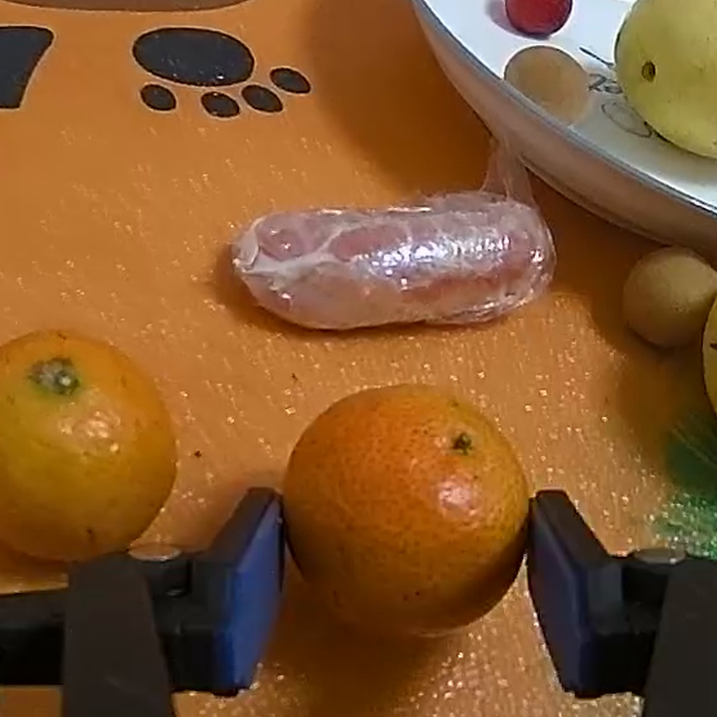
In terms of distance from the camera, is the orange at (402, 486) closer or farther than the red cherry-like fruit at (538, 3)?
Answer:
closer
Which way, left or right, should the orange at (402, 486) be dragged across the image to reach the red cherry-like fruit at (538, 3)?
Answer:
right
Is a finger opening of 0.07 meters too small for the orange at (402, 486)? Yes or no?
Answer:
no
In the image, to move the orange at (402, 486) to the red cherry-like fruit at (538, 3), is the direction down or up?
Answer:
up
